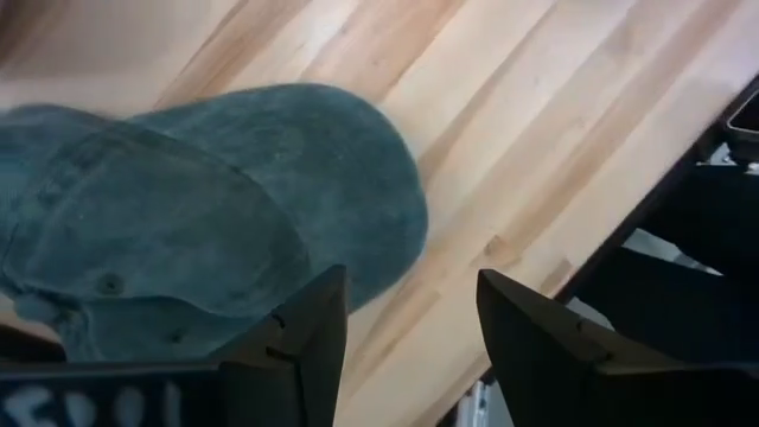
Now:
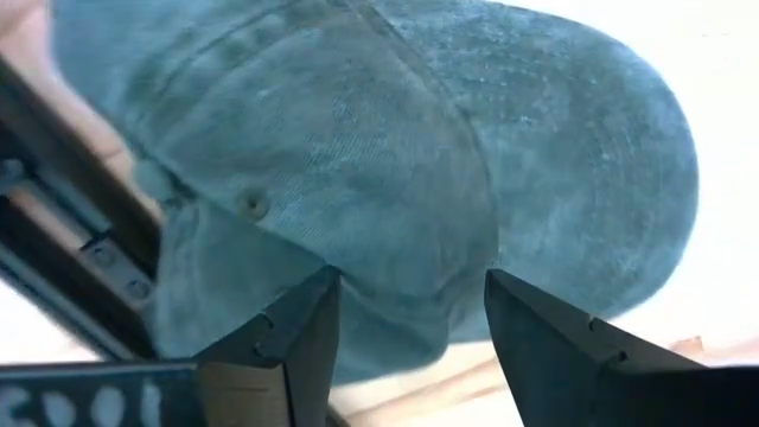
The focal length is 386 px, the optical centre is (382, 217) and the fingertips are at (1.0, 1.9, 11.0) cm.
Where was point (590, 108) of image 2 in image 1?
[317, 132]
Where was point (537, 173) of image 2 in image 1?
[301, 183]
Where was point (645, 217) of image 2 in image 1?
[384, 180]
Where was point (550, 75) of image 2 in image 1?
[283, 123]
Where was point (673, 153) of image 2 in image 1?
[381, 137]
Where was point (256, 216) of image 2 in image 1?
[117, 292]
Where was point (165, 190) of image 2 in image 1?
[52, 311]
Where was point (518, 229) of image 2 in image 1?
[307, 222]
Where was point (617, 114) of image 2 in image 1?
[336, 129]
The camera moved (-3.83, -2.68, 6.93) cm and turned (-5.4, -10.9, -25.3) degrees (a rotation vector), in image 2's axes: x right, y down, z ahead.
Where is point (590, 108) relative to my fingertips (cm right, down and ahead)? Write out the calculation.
Match in image 1: (317, 132)
Lens distortion: small
Without the rotation = (317, 132) rotated by (5.4, 10.9, 25.3) degrees = (439, 90)
Disparity in x = 439 - 590 = -151 px
Pixels from centre = 439 - 382 = 57 px
Depth = (focal length · move right - pixels from centre · move ahead) / disparity = (386 · (-3.83) - 57 · 6.93) / (-151) = (-1478.38 - 395.01) / (-151) = -1873.39 / (-151) = 12.4 cm
Right of the camera = (x - centre x) · depth / focal length = (590 - 382) · 12.4 / 386 = 6.7 cm
Down from the camera = (y - centre y) · depth / focal length = (108 - 217) · 12.4 / 386 = -3.5 cm
From the fingertips = (right, down, depth) - fingertips = (6.7, -3.5, 12.4) - (1.0, 1.9, 11.0) = (5.7, -5.4, 1.4) cm
Between the fingers? no
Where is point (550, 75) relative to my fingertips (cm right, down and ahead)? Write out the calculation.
Match in image 1: (283, 123)
Lens distortion: small
Without the rotation = (283, 123) rotated by (5.4, 10.9, 25.3) degrees = (412, 69)
Disparity in x = 412 - 550 = -138 px
Pixels from centre = 412 - 382 = 30 px
Depth = (focal length · move right - pixels from centre · move ahead) / disparity = (386 · (-3.83) - 30 · 6.93) / (-138) = (-1478.38 - 207.9) / (-138) = -1686.28 / (-138) = 12.2 cm
Right of the camera = (x - centre x) · depth / focal length = (550 - 382) · 12.2 / 386 = 5.3 cm
Down from the camera = (y - centre y) · depth / focal length = (75 - 217) · 12.2 / 386 = -4.5 cm
From the fingertips = (right, down, depth) - fingertips = (5.3, -4.5, 12.2) - (1.0, 1.9, 11.0) = (4.3, -6.4, 1.2) cm
Between the fingers? no
